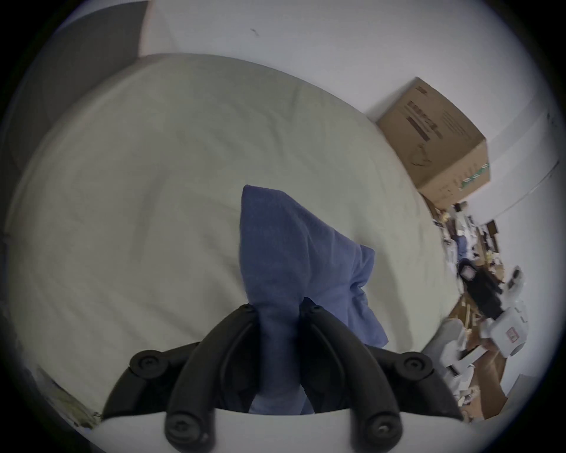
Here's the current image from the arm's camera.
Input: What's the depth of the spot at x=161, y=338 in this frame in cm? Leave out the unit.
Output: 11.6
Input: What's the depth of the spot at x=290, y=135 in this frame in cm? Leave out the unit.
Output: 33.5
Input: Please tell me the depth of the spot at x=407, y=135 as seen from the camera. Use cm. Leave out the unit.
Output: 69.6
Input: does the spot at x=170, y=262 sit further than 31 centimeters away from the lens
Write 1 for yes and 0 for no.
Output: 0
